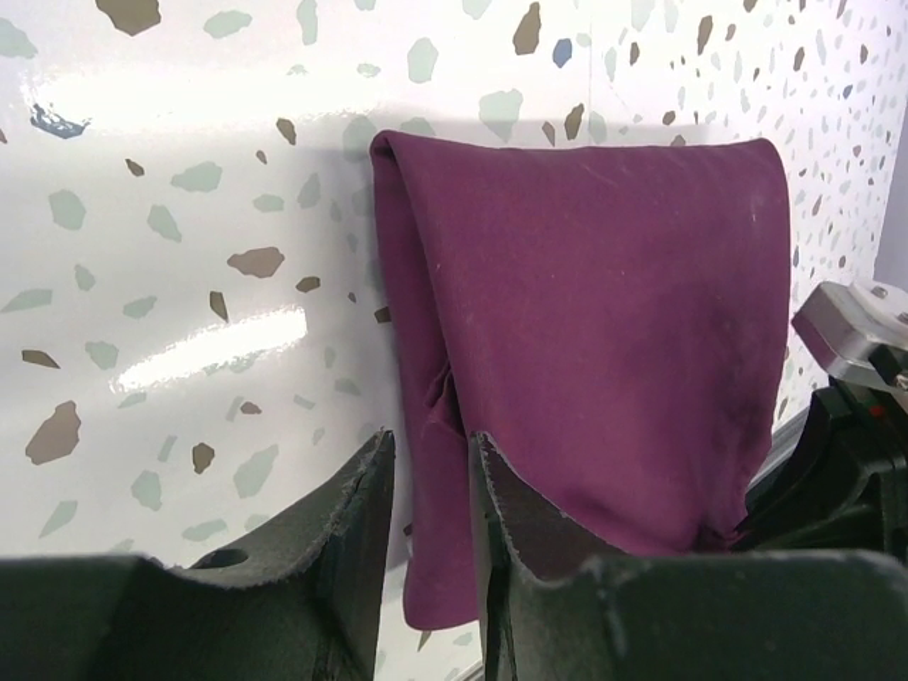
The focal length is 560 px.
Projected onto the approach axis, the distance from the fingertips to the maroon cloth at pixel (598, 291) comes to 9.5 cm.
The sideways correction needed to align the end effector with the maroon cloth at pixel (598, 291) is 6.7 cm right.
